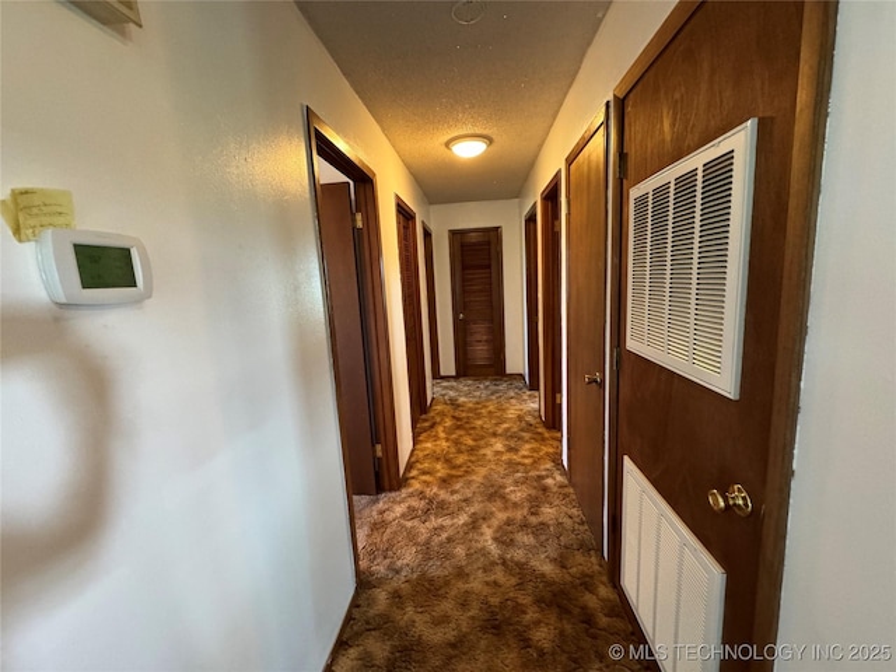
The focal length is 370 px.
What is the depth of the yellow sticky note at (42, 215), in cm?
51.2
